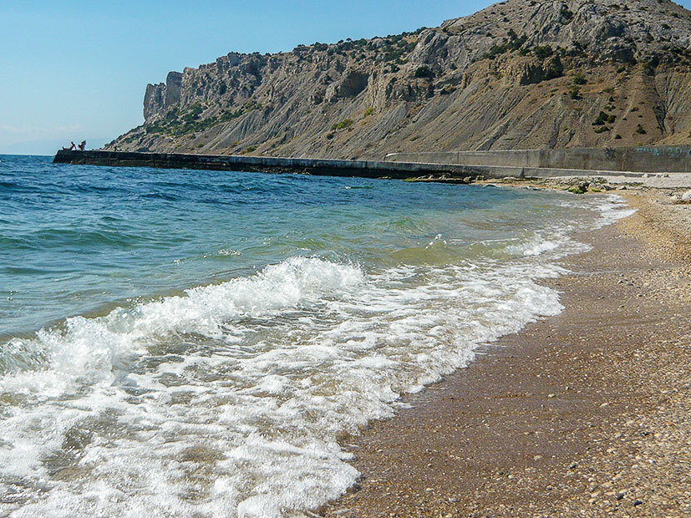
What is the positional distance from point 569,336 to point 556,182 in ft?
99.4

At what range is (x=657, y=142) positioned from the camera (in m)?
47.2

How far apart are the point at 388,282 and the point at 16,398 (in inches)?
192

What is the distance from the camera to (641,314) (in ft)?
20.2

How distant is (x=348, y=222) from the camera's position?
15.4 meters

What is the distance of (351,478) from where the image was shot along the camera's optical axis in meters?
3.01

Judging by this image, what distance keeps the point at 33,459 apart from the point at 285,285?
4439 mm

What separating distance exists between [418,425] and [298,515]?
1.16 meters

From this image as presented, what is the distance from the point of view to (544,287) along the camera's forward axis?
24.8ft

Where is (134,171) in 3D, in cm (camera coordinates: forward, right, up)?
(4716, -1654, 683)

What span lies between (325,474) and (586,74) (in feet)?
200

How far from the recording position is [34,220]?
13.7 metres

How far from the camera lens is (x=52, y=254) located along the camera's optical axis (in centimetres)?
939

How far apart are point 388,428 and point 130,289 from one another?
14.0 ft

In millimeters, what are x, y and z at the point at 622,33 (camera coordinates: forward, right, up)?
(61726, 26796, 21971)

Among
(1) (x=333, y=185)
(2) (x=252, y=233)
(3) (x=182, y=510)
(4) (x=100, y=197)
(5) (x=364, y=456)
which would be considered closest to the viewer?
(3) (x=182, y=510)

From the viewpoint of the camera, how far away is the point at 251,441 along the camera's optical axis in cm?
332

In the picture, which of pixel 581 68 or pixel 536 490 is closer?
pixel 536 490

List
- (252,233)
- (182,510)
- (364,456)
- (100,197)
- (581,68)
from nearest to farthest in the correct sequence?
(182,510)
(364,456)
(252,233)
(100,197)
(581,68)

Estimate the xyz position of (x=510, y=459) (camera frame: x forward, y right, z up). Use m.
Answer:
(3.22, 0.84, -1.03)

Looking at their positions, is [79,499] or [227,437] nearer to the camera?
[79,499]

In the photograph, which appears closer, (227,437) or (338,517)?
(338,517)

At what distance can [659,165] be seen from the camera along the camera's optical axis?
3451cm
